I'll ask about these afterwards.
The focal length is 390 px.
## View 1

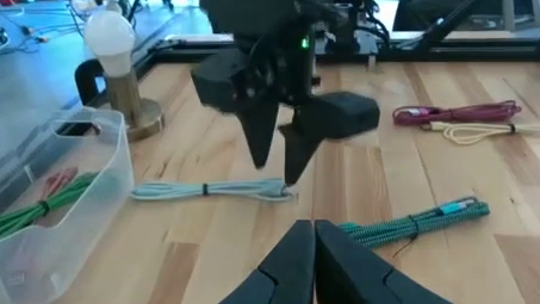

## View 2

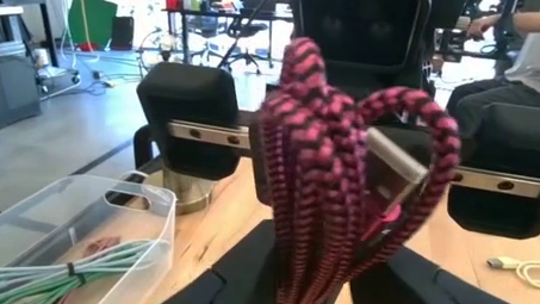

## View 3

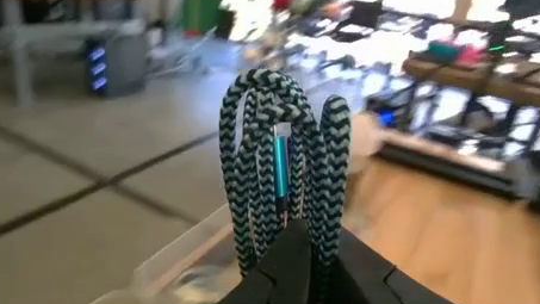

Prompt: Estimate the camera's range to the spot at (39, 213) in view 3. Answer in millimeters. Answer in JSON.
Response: {"answer_mm": 1854}

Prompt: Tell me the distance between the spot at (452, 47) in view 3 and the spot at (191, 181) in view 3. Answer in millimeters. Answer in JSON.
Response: {"answer_mm": 1637}

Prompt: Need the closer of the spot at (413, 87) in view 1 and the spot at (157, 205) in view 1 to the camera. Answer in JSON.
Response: {"answer": "spot at (157, 205) in view 1"}

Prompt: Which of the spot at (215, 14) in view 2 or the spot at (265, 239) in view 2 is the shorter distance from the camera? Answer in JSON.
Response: {"answer": "spot at (265, 239) in view 2"}

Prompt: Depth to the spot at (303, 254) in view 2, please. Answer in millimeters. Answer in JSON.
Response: {"answer_mm": 83}

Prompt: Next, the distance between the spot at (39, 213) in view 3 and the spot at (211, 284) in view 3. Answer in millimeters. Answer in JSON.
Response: {"answer_mm": 1822}

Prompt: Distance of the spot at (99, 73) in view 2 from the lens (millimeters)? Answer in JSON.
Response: {"answer_mm": 4482}

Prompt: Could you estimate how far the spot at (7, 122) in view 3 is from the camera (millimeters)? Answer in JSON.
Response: {"answer_mm": 2770}

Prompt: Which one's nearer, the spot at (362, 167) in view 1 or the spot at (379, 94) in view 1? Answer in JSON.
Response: {"answer": "spot at (362, 167) in view 1"}

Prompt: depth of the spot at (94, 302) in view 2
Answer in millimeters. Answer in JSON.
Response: {"answer_mm": 361}

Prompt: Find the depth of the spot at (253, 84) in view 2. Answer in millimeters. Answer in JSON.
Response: {"answer_mm": 4373}

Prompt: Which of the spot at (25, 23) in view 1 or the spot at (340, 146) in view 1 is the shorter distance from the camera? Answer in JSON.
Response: {"answer": "spot at (340, 146) in view 1"}

